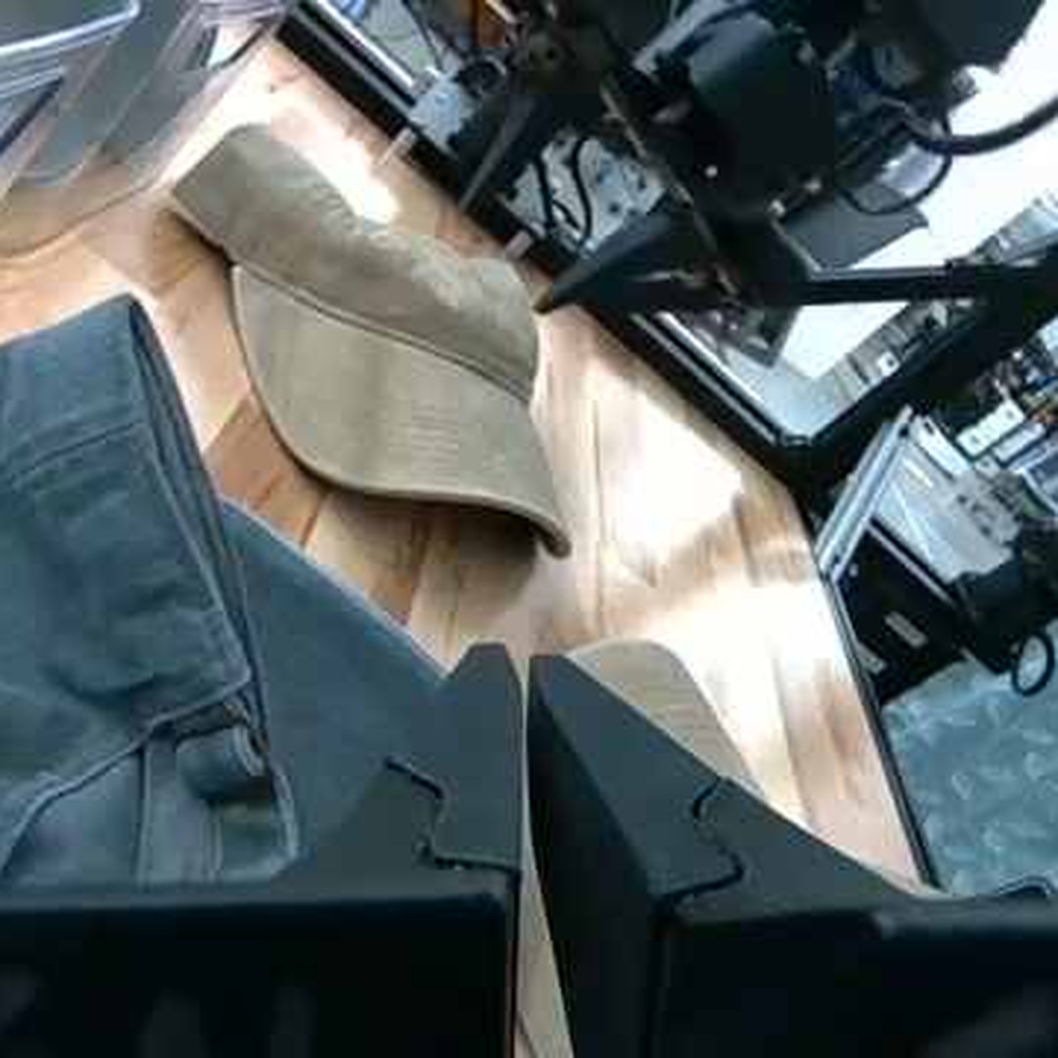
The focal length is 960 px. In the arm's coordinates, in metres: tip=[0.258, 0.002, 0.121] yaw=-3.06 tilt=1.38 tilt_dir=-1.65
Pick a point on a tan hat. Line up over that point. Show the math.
Tan hat: pixel (389, 324)
Going straight down, the gripper lands: below the picture
Gap right in the picture ≈ 0.018 m
Gap up in the picture ≈ 0.326 m
Picture right, in the arm's axes = (cos(yaw), sin(yaw)) = (cos(-3.06), sin(-3.06)) = (-0.997, -0.082)
Picture up, in the arm's axes = (-sin(yaw), cos(yaw)) = (0.082, -0.997)
Move = gap right × picture right + gap up × picture up = 0.018 × (-0.997, -0.082) + 0.326 × (0.082, -0.997) = (0.009, -0.326) m
Target = tip + move = (0.258, 0.002) + (0.009, -0.326) = (0.267, -0.324) m
Distance to move = √(0.009² + (-0.326)²) = 0.326 m
Lined up already (within 0.02 m)? 0.326 ≥ 0.02, so no
